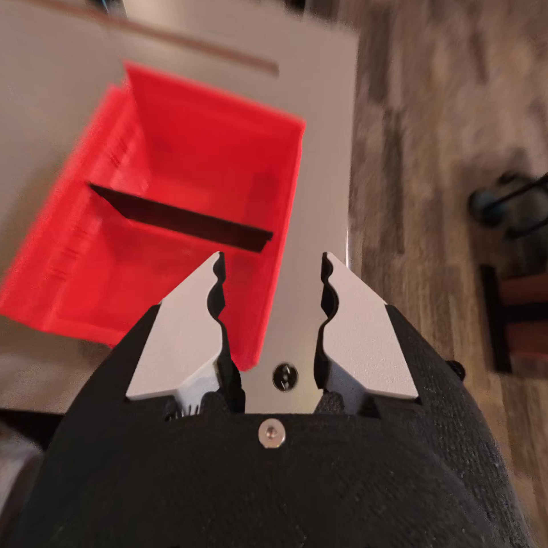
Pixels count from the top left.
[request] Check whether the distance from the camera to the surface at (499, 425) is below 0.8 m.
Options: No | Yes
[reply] No
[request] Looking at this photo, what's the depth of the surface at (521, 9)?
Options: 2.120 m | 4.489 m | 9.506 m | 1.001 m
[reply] 2.120 m
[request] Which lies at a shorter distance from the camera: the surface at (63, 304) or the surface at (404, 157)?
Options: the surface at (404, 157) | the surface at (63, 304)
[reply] the surface at (63, 304)
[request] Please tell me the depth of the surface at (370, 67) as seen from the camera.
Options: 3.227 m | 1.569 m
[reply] 1.569 m
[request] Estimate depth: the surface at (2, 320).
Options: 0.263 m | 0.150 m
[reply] 0.263 m
